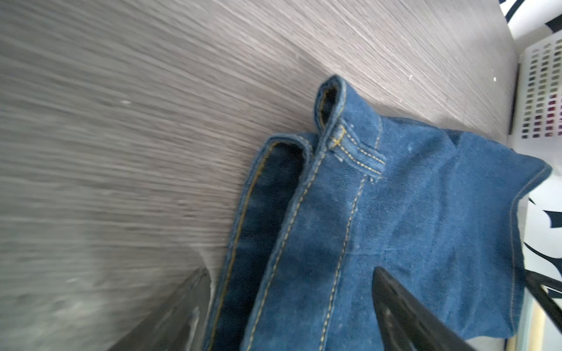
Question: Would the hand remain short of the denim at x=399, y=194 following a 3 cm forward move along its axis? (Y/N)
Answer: Y.

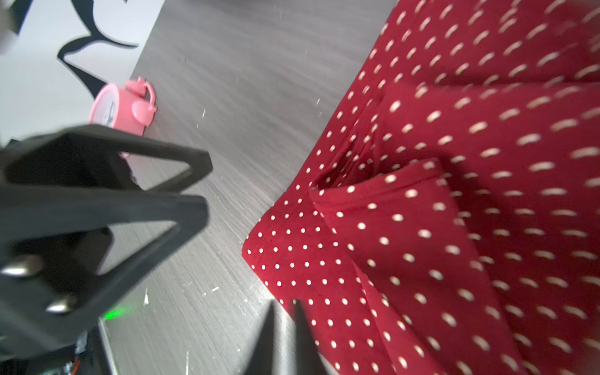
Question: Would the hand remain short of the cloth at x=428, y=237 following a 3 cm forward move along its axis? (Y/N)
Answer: N.

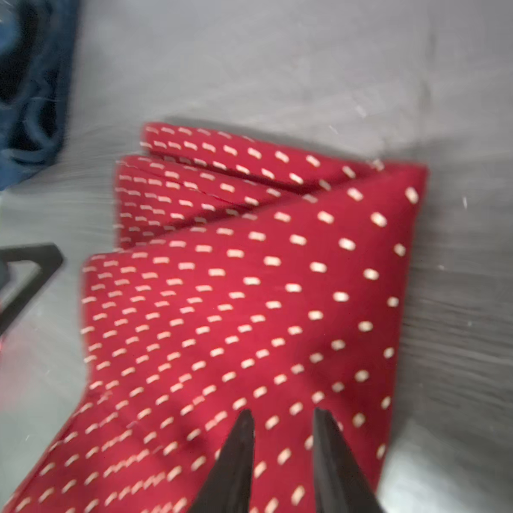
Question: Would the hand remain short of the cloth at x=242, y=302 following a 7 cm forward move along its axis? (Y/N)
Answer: N.

